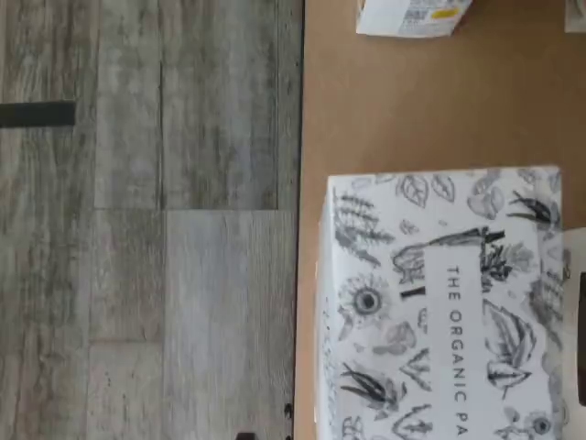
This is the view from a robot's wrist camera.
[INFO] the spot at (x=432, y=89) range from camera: 33.7 cm
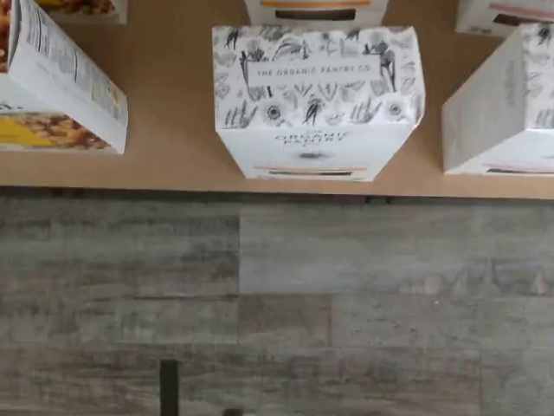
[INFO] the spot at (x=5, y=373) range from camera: 55.0 cm
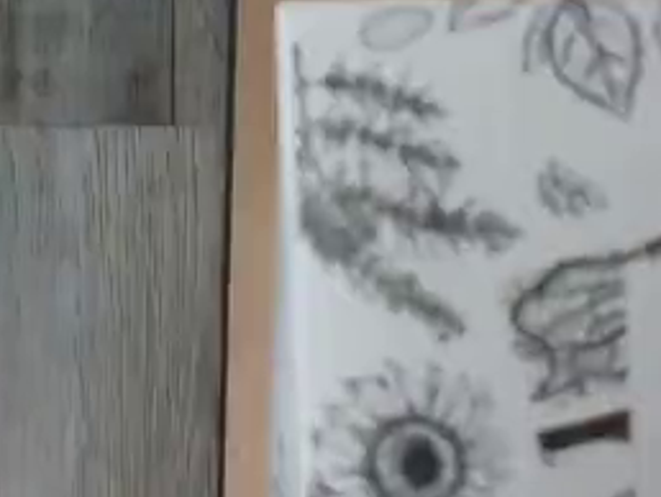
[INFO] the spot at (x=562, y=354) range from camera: 11.2 cm
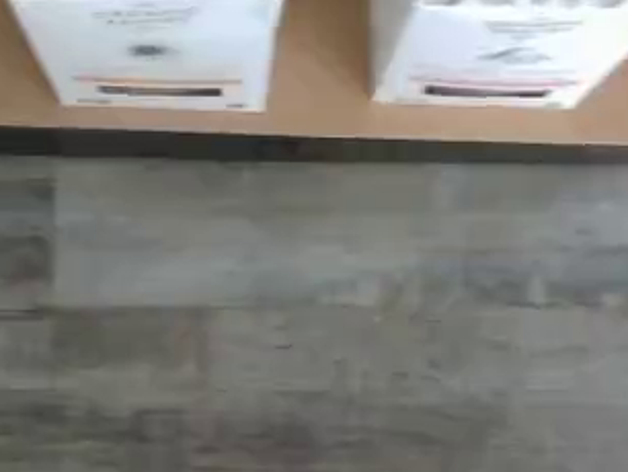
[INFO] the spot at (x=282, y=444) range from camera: 77.1 cm
